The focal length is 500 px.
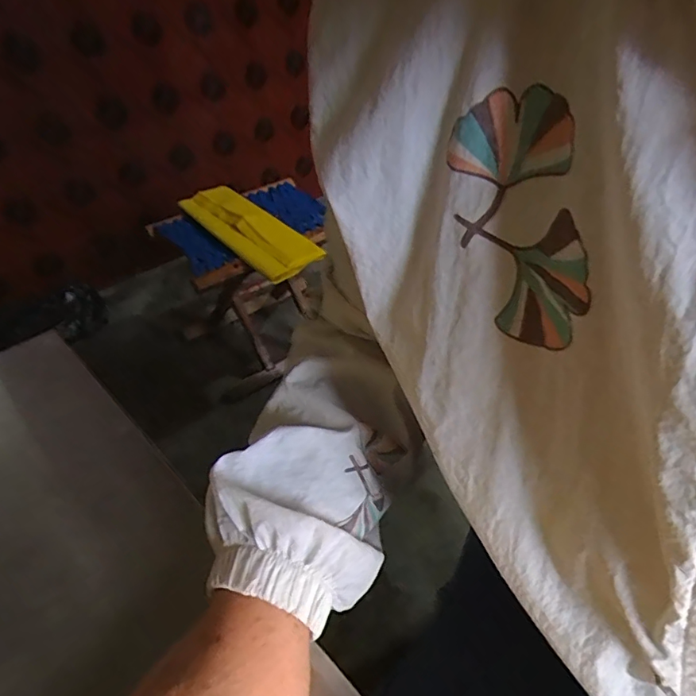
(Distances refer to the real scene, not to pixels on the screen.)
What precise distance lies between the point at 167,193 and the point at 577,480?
1.035 m

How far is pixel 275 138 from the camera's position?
3.894ft

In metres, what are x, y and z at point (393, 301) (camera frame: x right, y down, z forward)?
(0.018, -0.019, 0.201)

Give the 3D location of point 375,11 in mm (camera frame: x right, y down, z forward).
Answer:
(9, -111, 166)

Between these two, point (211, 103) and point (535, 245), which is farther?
point (211, 103)

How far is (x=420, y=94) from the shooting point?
0.158 meters

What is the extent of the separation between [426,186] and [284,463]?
155 millimetres

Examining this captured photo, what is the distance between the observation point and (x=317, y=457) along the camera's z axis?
0.861 ft

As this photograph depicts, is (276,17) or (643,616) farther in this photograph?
(276,17)

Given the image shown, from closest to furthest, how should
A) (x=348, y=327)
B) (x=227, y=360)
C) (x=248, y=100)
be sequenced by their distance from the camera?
(x=348, y=327)
(x=227, y=360)
(x=248, y=100)

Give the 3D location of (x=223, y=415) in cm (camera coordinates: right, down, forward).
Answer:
(-22.4, 12.1, 90.6)

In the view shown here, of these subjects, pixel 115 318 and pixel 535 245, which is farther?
pixel 115 318

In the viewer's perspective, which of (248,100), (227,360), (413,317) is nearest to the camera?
(413,317)

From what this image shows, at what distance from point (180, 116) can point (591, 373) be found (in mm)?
960

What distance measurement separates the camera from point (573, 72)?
13.3cm

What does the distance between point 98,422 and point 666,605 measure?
0.382 m

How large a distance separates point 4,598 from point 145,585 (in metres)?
0.078

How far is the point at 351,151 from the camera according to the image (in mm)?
172

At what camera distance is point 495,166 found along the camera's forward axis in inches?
6.18

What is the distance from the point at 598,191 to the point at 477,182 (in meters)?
0.038

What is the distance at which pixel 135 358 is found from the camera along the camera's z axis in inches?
40.68

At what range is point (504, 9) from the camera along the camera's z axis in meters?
0.140

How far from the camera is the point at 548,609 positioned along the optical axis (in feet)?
0.590
